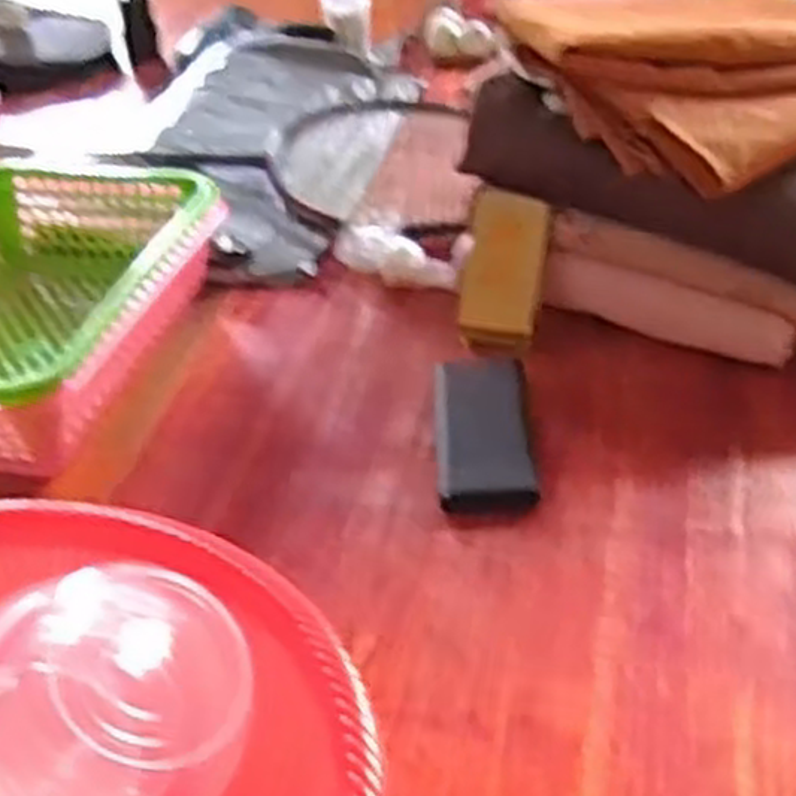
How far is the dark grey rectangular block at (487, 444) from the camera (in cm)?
75.3
